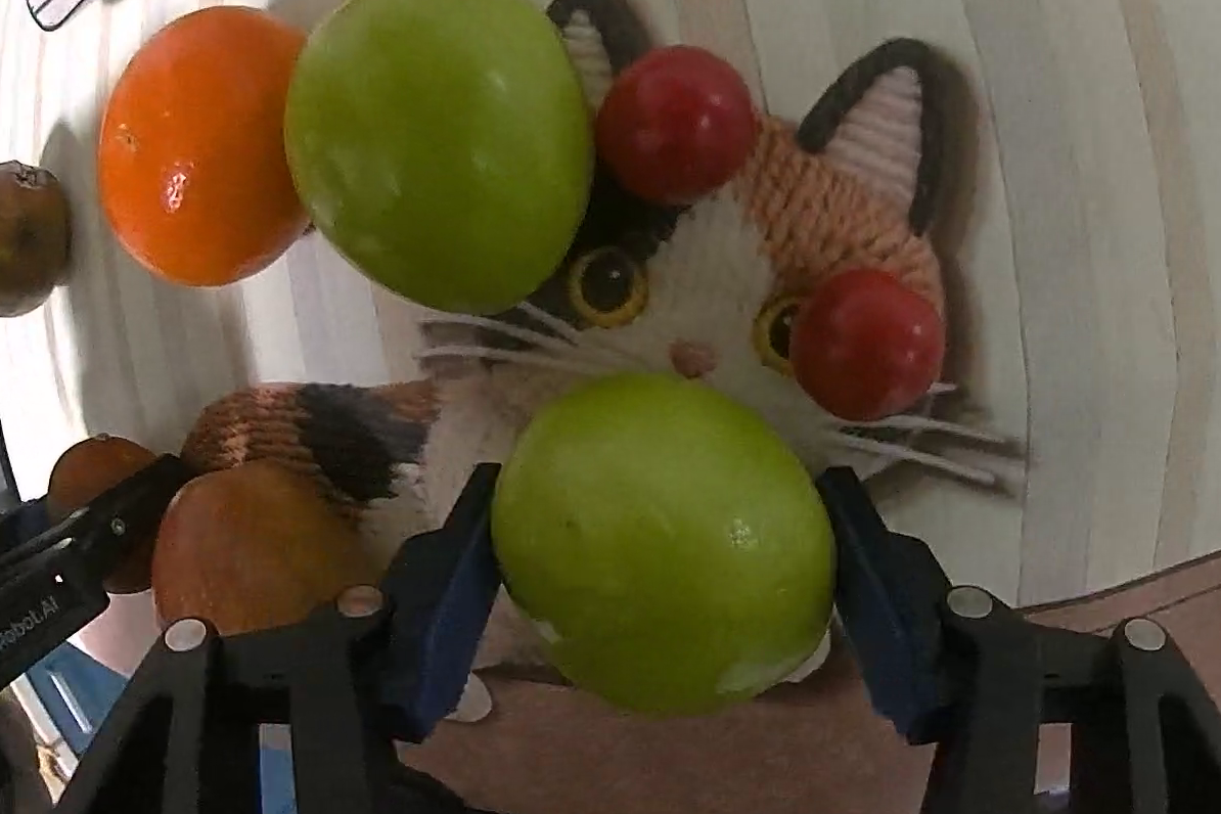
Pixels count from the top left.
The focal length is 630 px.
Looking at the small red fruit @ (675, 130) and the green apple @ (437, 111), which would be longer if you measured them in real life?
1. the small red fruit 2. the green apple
2.
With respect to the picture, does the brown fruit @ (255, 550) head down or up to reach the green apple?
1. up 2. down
1.
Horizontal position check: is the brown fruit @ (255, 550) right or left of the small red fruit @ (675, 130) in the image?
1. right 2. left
2.
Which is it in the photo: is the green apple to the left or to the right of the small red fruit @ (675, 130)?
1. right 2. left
2.
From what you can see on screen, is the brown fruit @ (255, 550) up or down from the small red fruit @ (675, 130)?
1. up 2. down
2.
